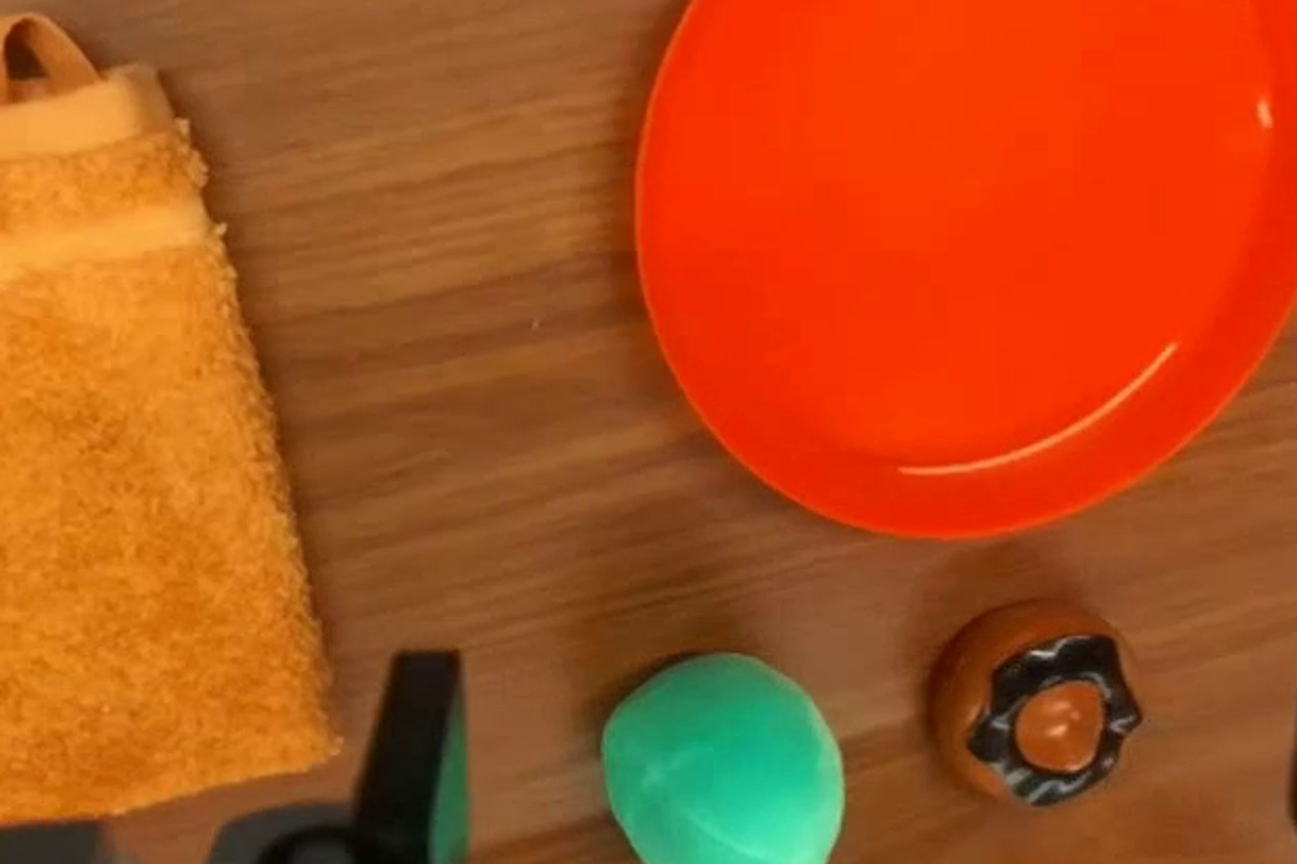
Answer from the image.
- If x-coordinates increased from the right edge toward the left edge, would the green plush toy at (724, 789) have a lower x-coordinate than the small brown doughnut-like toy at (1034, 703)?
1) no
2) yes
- 1
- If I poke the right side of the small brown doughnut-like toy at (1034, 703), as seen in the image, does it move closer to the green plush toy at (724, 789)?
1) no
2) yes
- 2
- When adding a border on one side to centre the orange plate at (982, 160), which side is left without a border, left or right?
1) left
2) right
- 1
